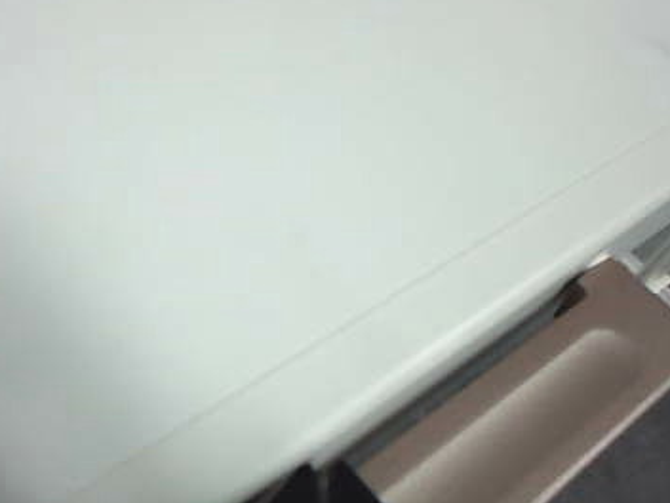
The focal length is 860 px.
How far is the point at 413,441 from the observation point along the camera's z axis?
14.2 centimetres

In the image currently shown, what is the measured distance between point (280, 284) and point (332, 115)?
4.1 centimetres

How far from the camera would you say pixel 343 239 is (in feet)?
0.48

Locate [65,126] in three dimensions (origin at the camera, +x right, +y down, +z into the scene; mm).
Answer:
(-46, -21, 148)

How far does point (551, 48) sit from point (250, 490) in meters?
0.12

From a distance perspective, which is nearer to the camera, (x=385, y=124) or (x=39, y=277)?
(x=39, y=277)

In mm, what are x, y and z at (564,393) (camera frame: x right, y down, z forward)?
(41, 25, 155)

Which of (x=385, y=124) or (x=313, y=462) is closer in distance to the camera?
(x=313, y=462)

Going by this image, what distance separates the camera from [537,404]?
0.500 feet

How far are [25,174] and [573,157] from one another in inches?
4.07

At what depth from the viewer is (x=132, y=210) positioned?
0.14 meters

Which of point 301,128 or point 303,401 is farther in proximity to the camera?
point 301,128

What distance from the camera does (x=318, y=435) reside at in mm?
124

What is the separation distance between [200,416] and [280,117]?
2.47 inches

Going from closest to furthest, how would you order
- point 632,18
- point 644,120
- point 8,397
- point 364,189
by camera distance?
point 8,397 < point 364,189 < point 644,120 < point 632,18

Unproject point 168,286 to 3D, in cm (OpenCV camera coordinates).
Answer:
(-2.6, 0.5, 13.3)

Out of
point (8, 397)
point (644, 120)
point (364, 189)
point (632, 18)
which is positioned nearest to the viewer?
point (8, 397)

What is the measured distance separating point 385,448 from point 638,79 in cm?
10.6

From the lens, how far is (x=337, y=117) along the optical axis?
6.46 inches

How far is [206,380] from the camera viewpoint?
0.12 meters

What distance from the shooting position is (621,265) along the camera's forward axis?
178 millimetres

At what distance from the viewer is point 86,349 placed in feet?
0.41

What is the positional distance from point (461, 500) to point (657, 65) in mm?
116
